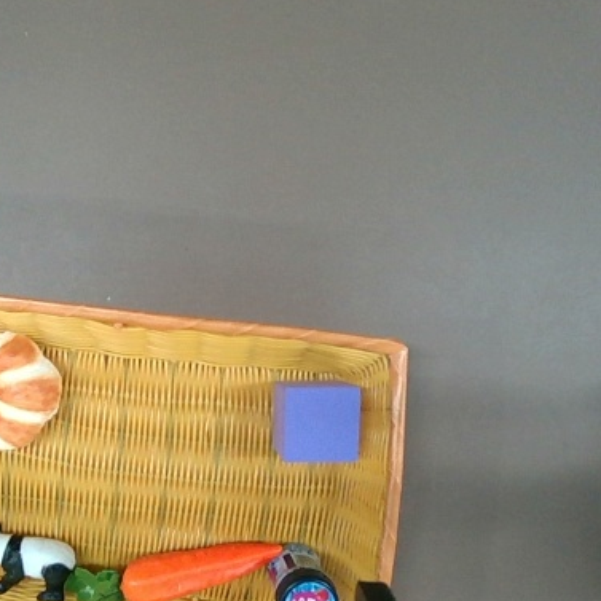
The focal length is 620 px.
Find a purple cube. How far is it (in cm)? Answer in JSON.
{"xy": [318, 413], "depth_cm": 48.7}
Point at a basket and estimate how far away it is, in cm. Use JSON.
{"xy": [153, 458], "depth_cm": 54.8}
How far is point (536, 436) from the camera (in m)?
0.57
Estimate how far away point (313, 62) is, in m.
0.53
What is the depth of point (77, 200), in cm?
53.5
